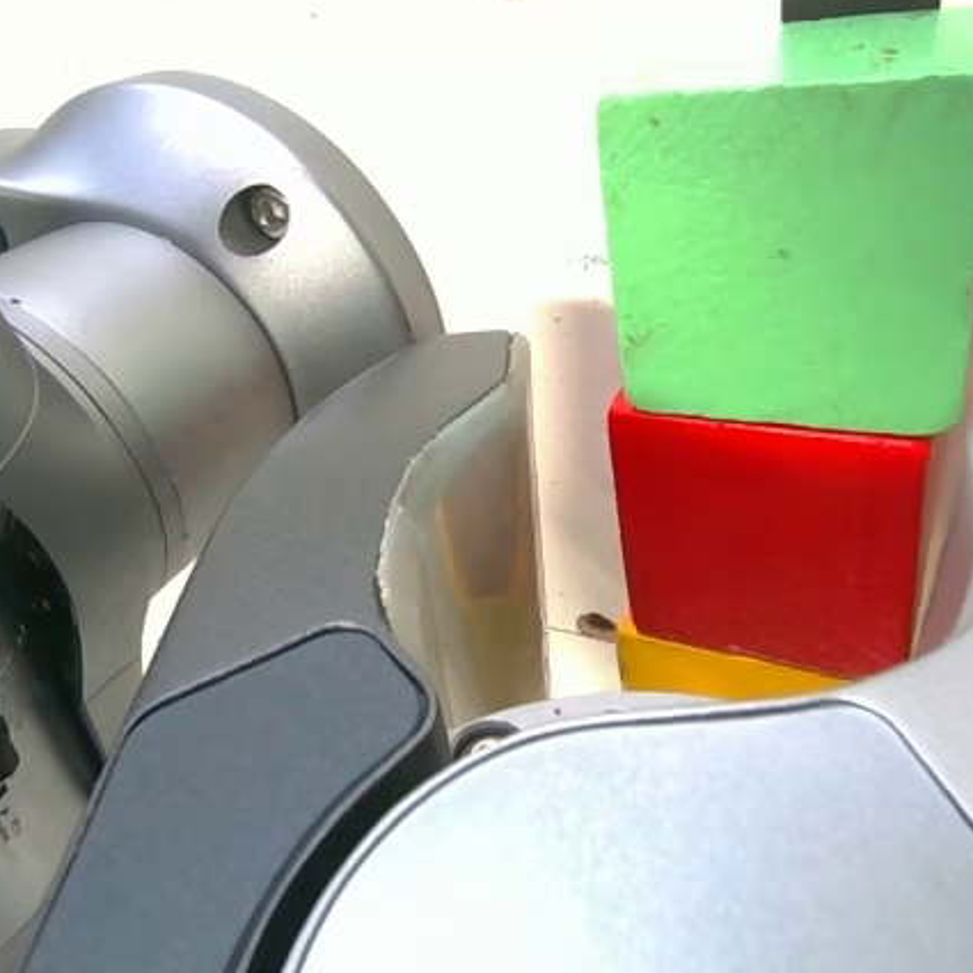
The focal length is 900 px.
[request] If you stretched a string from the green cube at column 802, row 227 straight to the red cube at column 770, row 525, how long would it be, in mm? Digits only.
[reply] 40
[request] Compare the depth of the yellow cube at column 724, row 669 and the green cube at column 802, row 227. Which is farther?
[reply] yellow cube
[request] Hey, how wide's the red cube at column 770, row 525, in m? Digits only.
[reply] 0.039
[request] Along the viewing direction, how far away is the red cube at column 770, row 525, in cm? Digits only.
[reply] 11.7
